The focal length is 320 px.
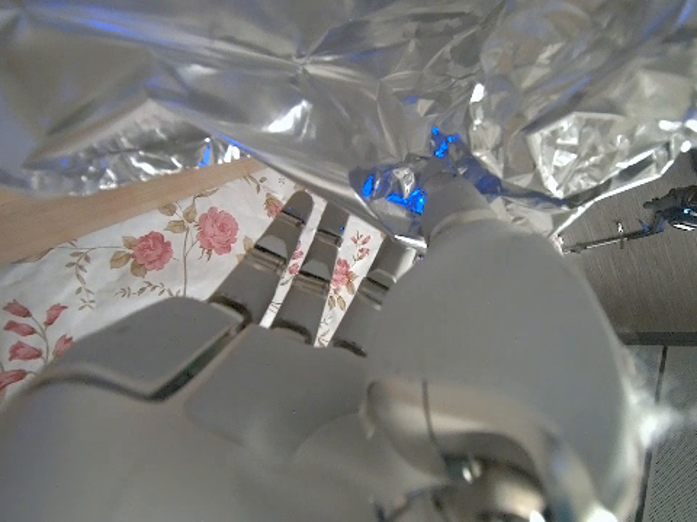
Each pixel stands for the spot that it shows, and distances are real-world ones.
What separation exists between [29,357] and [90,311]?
69 millimetres

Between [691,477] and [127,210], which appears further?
[691,477]

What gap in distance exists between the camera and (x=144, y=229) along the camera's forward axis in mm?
468

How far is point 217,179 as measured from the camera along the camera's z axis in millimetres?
483

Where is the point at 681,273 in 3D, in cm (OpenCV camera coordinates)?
(168.7, 5.8, 151.1)

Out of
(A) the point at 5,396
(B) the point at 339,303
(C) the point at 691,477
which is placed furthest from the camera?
(C) the point at 691,477

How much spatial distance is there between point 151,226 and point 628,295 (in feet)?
7.36

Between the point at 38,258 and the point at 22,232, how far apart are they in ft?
0.35

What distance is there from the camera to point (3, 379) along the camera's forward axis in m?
0.38

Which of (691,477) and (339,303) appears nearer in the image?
(339,303)

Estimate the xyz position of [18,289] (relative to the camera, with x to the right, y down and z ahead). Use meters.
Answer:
(-0.371, 0.031, 0.395)

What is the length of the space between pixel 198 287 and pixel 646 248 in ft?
6.80

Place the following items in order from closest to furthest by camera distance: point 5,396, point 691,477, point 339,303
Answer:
point 5,396
point 339,303
point 691,477

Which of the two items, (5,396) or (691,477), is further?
(691,477)

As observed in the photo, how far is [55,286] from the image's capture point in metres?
0.41

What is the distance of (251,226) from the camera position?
544 millimetres

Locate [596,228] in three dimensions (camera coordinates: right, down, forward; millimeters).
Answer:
(1371, -165, 1694)

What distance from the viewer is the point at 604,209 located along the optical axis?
1.63 m

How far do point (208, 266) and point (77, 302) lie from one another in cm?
15.2

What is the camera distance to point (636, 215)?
1542 millimetres

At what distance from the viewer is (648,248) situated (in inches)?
61.55

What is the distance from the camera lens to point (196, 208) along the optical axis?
50.5 centimetres

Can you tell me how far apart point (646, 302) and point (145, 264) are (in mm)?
2278
